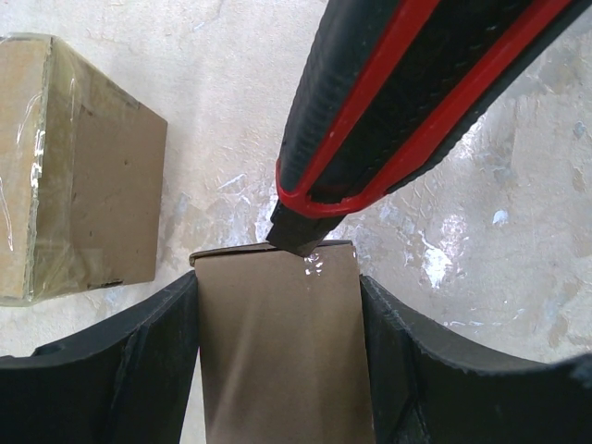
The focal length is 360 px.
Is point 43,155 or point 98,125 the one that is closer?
point 43,155

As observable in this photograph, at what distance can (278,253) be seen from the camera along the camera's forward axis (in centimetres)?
12.9

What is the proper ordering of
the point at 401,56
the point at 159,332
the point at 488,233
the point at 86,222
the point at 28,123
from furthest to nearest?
the point at 488,233
the point at 86,222
the point at 28,123
the point at 159,332
the point at 401,56

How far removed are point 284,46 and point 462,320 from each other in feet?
0.686

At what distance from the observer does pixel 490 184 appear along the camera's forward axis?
0.713ft

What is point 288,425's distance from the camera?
0.124 m

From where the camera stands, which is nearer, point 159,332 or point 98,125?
point 159,332

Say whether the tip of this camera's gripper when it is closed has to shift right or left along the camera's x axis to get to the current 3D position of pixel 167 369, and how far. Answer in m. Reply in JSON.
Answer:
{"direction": "left", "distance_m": 0.030}

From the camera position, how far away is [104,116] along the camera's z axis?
185 mm

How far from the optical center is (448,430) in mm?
63

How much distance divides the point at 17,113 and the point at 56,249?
5.8 cm

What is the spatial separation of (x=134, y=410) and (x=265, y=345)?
52 mm

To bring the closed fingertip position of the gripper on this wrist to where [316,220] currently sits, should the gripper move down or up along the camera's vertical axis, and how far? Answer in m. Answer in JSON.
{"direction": "up", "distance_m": 0.026}

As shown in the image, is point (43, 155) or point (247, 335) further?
point (43, 155)

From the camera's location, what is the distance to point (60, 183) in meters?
0.158

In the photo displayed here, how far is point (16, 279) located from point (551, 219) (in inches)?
10.72

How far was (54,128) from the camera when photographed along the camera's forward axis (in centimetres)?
15.3

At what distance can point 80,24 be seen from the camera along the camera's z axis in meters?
0.265

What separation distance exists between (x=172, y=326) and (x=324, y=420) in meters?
0.062

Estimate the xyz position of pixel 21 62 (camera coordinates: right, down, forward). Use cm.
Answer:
(-11.7, -6.8, 14.9)

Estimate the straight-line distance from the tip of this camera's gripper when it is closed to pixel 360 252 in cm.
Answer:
8.9

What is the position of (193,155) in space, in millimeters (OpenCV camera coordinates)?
(-74, -47, 245)

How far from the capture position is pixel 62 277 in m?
0.159

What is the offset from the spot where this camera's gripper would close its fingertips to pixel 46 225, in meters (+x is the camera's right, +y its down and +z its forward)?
(-0.100, -0.024, 0.003)

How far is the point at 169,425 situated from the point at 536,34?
0.409 feet

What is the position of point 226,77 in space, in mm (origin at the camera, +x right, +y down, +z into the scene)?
(-52, -101, 246)

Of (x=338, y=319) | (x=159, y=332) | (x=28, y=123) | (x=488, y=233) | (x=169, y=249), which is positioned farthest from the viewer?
(x=169, y=249)
